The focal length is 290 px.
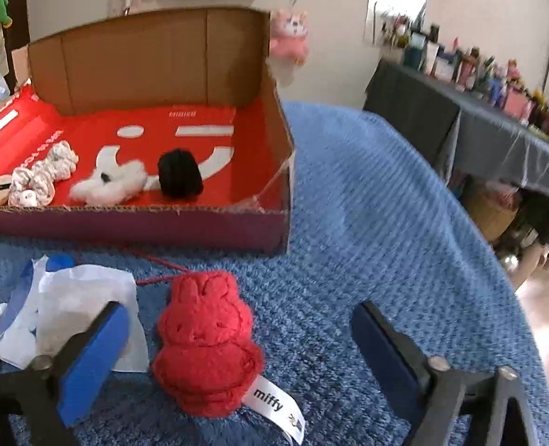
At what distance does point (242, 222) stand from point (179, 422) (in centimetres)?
9.9

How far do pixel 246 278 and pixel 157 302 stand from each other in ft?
0.17

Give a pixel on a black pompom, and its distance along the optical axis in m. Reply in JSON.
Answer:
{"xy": [180, 174], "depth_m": 0.178}

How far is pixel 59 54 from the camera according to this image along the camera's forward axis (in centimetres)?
25.4

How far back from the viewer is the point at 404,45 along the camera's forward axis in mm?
967

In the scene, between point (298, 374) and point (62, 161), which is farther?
point (62, 161)

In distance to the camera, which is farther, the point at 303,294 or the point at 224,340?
the point at 303,294

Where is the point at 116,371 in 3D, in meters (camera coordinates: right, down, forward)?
(-0.070, 0.069, 0.103)

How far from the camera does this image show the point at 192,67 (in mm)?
305

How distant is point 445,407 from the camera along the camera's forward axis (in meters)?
0.05

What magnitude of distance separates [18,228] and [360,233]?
0.778ft

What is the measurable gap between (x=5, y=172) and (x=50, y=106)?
154mm

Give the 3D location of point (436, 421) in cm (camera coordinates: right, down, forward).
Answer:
(3.9, 4.4, 4.5)

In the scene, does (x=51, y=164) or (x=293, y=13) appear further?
(x=293, y=13)

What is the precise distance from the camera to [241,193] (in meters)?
0.20

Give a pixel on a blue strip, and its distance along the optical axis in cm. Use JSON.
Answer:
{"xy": [19, 301], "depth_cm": 10.3}

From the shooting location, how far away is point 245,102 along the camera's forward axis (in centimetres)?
34.3

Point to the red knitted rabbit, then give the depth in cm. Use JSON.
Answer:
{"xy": [208, 341], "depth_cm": 9.8}

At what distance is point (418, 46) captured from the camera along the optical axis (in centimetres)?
91.3

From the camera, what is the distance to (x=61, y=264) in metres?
0.13

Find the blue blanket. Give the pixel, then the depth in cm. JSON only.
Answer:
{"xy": [368, 227], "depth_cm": 20.1}
